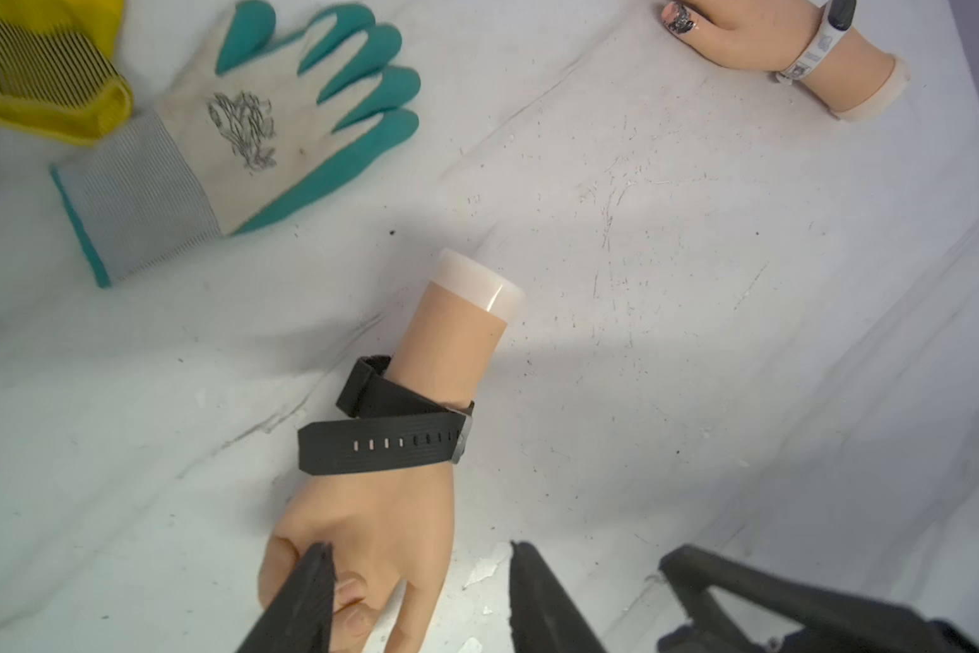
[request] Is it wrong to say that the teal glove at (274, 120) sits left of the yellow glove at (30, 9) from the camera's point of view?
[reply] yes
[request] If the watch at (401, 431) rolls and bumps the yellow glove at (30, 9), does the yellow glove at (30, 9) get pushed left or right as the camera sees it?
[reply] left
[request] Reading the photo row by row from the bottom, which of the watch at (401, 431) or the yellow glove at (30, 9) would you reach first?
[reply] the watch
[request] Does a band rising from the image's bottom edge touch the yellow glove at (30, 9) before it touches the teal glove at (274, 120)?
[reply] no
